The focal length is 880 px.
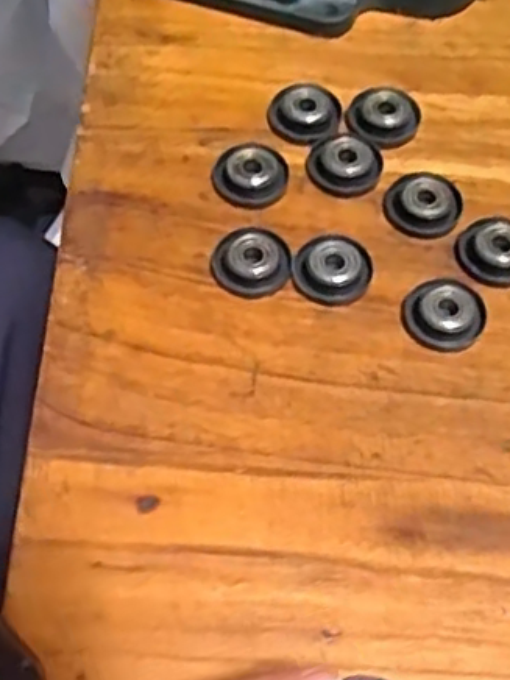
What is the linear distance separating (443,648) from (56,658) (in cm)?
13.5

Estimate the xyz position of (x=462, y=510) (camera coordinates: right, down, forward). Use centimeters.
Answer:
(7.8, 6.5, 32.5)

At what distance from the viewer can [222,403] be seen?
344mm

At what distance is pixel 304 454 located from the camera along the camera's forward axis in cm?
33.4

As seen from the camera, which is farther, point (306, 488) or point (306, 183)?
point (306, 183)

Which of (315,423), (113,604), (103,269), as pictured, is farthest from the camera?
(103,269)

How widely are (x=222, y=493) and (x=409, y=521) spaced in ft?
0.232

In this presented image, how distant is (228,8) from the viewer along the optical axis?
1.481 ft

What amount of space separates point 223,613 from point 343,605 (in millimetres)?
43

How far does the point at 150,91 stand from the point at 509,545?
262mm

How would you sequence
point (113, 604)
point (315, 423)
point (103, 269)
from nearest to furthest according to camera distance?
point (113, 604), point (315, 423), point (103, 269)

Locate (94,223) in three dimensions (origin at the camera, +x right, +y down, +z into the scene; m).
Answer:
(-0.070, -0.049, 0.387)

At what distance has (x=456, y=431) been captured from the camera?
1.121ft

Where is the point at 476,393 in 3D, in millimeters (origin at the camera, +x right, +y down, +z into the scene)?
(88, 22, 350)

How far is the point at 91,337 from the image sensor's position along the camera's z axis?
0.358 metres

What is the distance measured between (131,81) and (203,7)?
0.193 feet

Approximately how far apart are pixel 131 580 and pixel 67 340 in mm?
104

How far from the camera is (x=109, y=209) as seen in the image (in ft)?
1.283

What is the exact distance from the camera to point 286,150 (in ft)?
1.339

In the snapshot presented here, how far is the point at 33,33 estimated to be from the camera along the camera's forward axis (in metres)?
0.683

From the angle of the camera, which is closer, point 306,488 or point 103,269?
point 306,488

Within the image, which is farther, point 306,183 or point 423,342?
point 306,183

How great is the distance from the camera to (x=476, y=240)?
1.249 ft
